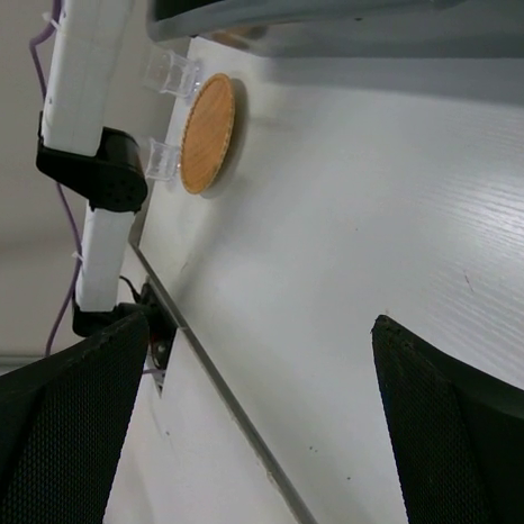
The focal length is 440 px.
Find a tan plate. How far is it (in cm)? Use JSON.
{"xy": [210, 123], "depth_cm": 67.2}
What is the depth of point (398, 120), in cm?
36.3
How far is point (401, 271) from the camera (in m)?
0.339
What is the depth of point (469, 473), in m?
0.074
